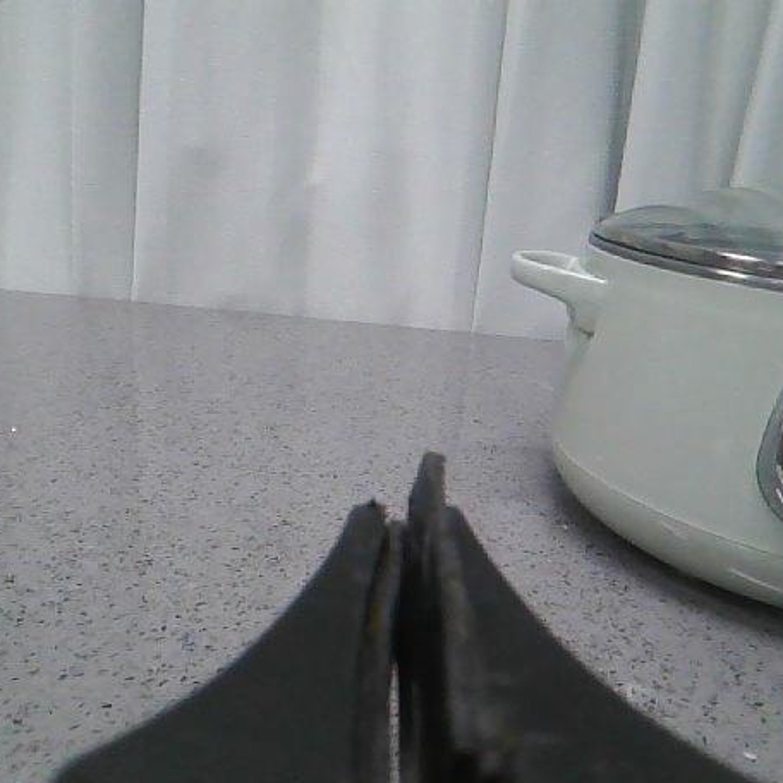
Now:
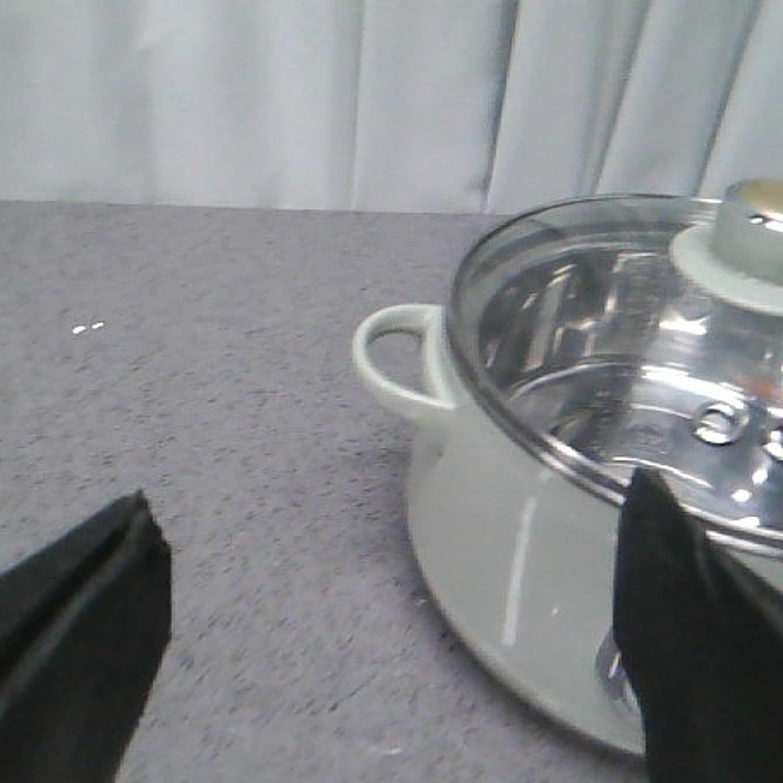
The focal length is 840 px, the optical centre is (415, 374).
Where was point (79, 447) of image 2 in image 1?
[244, 421]
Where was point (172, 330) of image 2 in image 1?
[320, 374]
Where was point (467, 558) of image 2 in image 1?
[621, 416]
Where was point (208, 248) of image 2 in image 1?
[349, 339]
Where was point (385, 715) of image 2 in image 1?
[539, 581]
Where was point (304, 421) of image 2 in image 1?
[442, 425]
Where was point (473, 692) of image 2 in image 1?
[625, 580]
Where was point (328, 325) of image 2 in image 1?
[458, 382]
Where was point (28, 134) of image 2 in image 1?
[209, 250]
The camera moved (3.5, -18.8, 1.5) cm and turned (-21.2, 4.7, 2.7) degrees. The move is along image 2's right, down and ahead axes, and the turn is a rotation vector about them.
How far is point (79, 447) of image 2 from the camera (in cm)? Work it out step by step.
Same point in image 1: (244, 421)
Lens distortion: small
Without the rotation = (244, 421) rotated by (21.2, -4.7, -2.7) degrees = (155, 109)
Disparity in y = 109 - 447 = -338 px
Pixels from centre = 109 - 374 = -265 px
Depth = (focal length · move down - pixels from centre · move ahead) / disparity = (840 · (-18.8) - (-265) · 1.5) / (-338) = (-15792 - (-397.5)) / (-338) = -15394.5 / (-338) = 45.5 cm
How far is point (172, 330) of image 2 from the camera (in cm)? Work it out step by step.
Same point in image 1: (320, 374)
Lens distortion: small
Without the rotation = (320, 374) rotated by (21.2, -4.7, -2.7) degrees = (231, 53)
Disparity in y = 53 - 330 = -277 px
Pixels from centre = 53 - 374 = -321 px
Depth = (focal length · move down - pixels from centre · move ahead) / disparity = (840 · (-18.8) - (-321) · 1.5) / (-277) = (-15792 - (-481.5)) / (-277) = -15310.5 / (-277) = 55.3 cm
